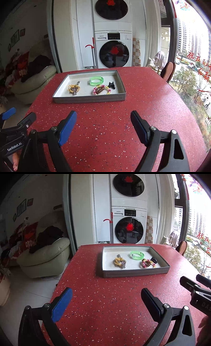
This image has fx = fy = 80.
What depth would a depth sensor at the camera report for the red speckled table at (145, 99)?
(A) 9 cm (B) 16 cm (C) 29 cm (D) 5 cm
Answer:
(C)
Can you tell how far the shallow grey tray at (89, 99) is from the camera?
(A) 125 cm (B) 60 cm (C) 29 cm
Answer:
(C)
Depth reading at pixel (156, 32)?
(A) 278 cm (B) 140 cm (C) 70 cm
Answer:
(C)
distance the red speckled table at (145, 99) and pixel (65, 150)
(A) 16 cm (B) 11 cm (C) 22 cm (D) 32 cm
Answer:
(D)
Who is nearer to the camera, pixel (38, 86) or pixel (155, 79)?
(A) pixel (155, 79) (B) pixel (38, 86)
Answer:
(A)
